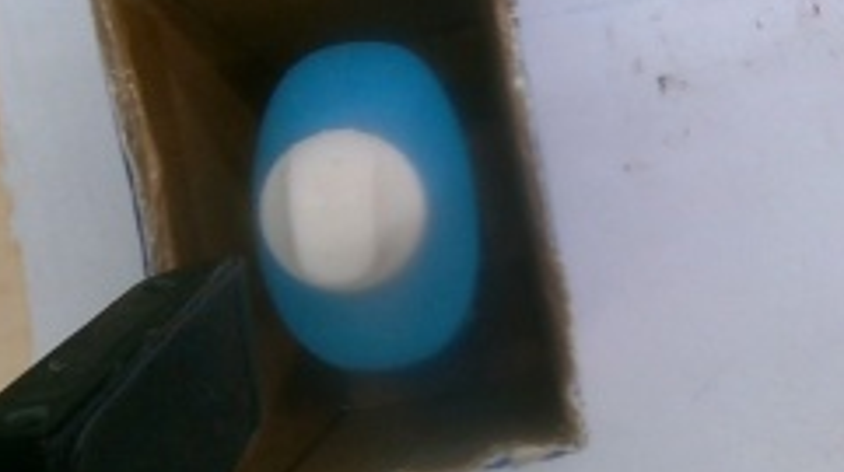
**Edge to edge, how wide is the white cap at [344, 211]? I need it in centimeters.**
3.4 cm

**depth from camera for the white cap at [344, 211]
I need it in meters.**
0.150 m

